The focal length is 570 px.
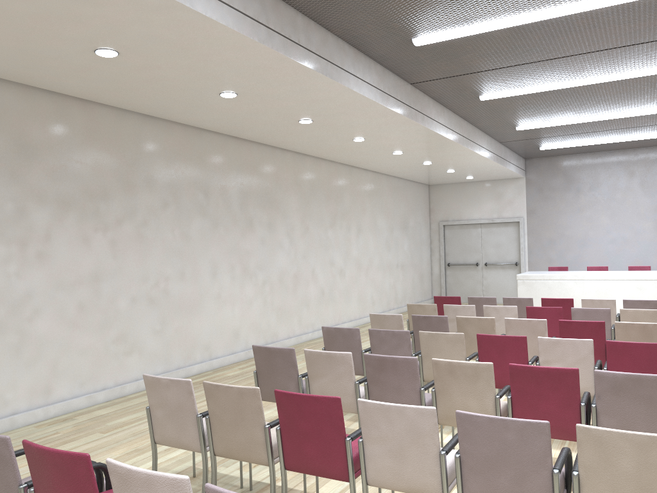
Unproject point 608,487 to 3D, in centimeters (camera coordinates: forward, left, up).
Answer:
(256, -126, -108)

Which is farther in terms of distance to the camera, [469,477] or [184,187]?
[184,187]

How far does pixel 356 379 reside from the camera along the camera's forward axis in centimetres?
744

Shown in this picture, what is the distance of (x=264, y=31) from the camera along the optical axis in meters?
4.96

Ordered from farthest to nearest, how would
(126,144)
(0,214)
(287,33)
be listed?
(126,144) → (0,214) → (287,33)

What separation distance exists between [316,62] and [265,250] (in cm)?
442

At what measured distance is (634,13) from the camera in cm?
576

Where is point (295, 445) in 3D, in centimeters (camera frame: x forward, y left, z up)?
(337, 20, -118)

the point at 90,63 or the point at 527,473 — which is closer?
the point at 527,473

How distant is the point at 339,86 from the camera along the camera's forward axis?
6.28 meters

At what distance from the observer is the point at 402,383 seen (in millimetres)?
4326

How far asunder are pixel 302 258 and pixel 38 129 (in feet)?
17.9

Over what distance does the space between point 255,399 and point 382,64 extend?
5.00 metres

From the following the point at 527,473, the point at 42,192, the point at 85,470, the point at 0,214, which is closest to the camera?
the point at 85,470

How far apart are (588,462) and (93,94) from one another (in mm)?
5936

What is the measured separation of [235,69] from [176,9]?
4.70 ft

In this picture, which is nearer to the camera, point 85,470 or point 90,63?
point 85,470

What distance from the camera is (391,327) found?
7.01 metres

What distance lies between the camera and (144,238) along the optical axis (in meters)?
7.29

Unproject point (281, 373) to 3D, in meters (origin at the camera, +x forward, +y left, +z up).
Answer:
(4.89, 0.40, -1.08)

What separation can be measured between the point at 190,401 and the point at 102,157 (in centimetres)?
408

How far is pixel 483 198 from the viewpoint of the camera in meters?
16.1

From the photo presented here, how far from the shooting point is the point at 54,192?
20.4 feet
